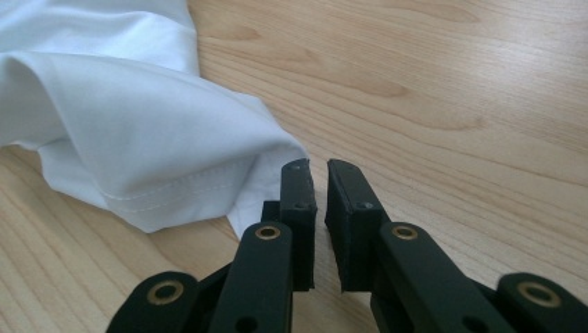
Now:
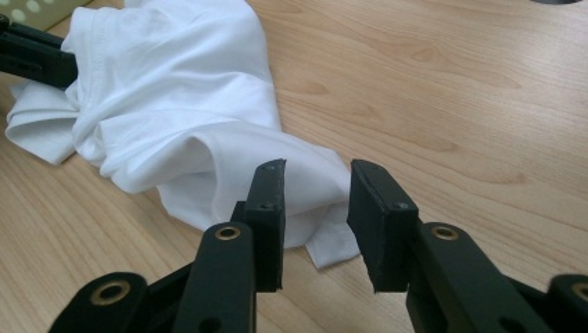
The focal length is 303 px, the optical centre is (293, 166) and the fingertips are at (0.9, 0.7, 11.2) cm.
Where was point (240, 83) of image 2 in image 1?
[148, 26]
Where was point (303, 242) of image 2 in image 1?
[223, 211]
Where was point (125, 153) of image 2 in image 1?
out of view
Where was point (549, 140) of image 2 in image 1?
[511, 78]
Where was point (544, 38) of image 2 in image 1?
out of view
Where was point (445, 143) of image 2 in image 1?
[394, 87]
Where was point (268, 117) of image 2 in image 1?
[182, 62]
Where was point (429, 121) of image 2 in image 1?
[375, 63]
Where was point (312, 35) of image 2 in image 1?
out of view
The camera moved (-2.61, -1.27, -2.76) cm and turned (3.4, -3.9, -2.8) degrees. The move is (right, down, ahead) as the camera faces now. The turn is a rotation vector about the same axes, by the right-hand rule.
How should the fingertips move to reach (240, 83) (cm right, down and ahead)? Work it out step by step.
In image 1: (148, 26)
Lens distortion: small
With the camera's turn undone = (148, 26) rotated by (-3.4, 3.9, 2.8) degrees = (182, 45)
Disparity in x = 182 − 240 = -58 px
Pixels from centre = 182 − 293 = -111 px
Depth = (focal length × move right − pixels from centre × move ahead) ÷ disparity = (303 × (-2.61) − (-111) × (-2.76)) ÷ (-58) = (-790.83 − 306.36) ÷ (-58) = -1097.19 ÷ (-58) = 18.9 cm
Right of the camera = (x − centre x) × depth ÷ focal length = (240 − 293) × 18.9 ÷ 303 = -3.3 cm
Down from the camera = (y − centre y) × depth ÷ focal length = (83 − 166) × 18.9 ÷ 303 = -5.2 cm
Offset = (right, down, depth) − fingertips = (-3.3, -5.2, 18.9) − (0.9, 0.7, 11.2) = (-4.2, -5.9, 7.7) cm
Between the fingers? no
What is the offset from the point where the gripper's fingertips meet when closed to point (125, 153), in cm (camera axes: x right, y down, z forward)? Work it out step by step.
In image 1: out of view, so can't triangulate
Depth ≈ 14.4 cm
Right of the camera = (x − centre x) × depth ÷ focal length = (125 − 293) × 14.4 ÷ 303 = -8.0 cm
Down from the camera = (y − centre y) × depth ÷ focal length = (153 − 166) × 14.4 ÷ 303 = -0.6 cm
Offset = (right, down, depth) − fingertips = (-8.0, -0.6, 14.4) − (0.9, 0.7, 11.2) = (-8.9, -1.3, 3.2) cm
Between the fingers? no
